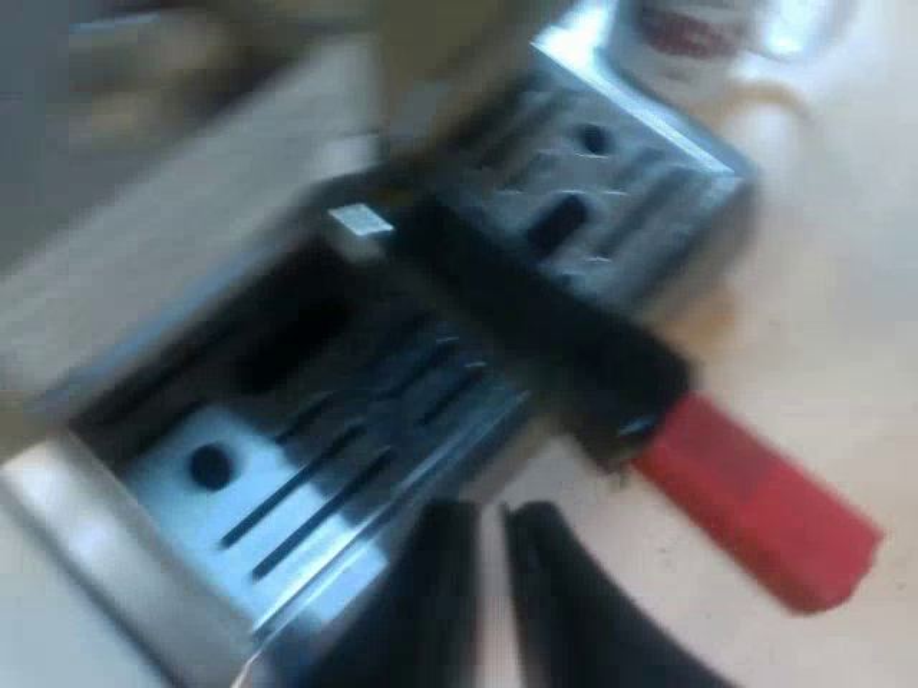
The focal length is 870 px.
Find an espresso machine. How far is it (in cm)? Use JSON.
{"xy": [247, 390], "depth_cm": 32.6}
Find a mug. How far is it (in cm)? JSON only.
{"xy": [677, 46], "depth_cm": 44.5}
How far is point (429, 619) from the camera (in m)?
0.085
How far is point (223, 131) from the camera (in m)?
0.118
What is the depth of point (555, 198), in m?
0.378
